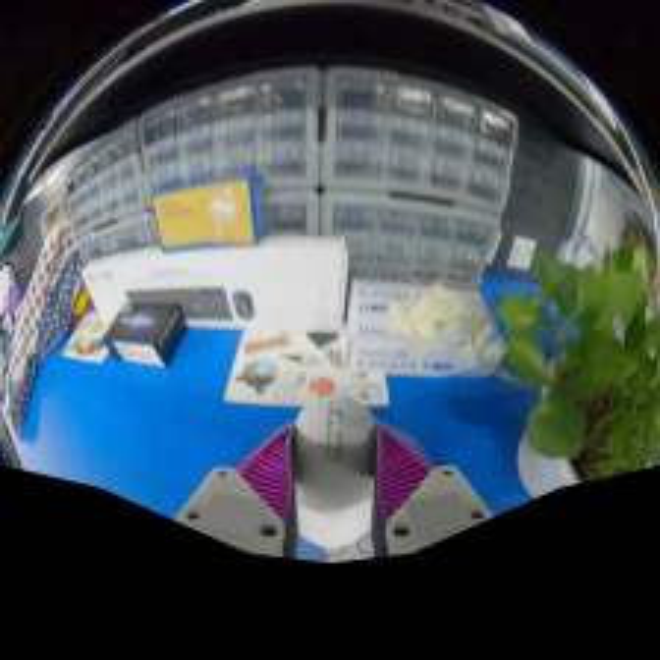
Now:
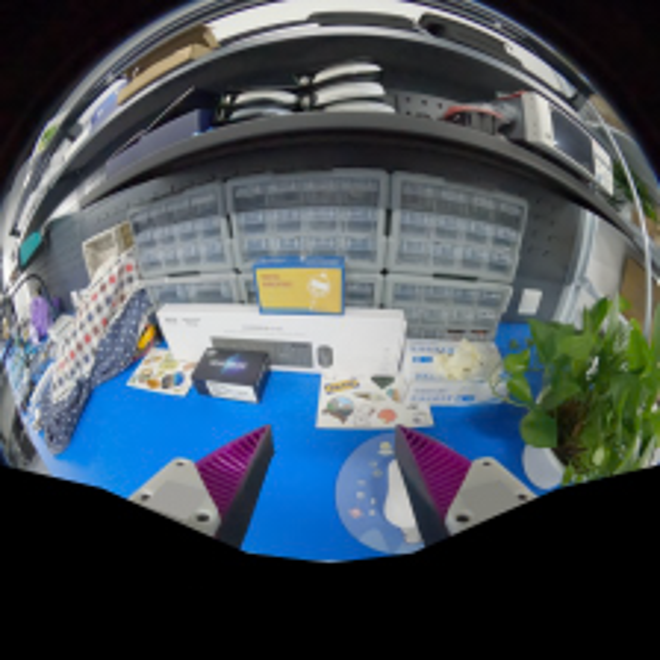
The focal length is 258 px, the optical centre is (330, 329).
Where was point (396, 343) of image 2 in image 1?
[336, 284]
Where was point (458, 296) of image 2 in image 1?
[427, 225]
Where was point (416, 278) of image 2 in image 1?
[365, 198]
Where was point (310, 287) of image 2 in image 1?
[213, 210]
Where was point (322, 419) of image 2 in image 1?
[234, 389]
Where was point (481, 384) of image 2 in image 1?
[461, 347]
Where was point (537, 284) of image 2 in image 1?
[531, 232]
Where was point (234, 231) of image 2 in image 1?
[145, 165]
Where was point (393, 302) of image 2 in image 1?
[334, 231]
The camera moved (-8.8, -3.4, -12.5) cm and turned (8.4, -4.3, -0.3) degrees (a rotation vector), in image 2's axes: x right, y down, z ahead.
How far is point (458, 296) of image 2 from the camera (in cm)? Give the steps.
Same point in image 1: (427, 225)
Lens distortion: too large to triangulate
Depth: about 46.8 cm
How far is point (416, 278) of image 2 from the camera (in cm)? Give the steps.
Same point in image 1: (365, 198)
Lens distortion: too large to triangulate
Depth: about 45.6 cm
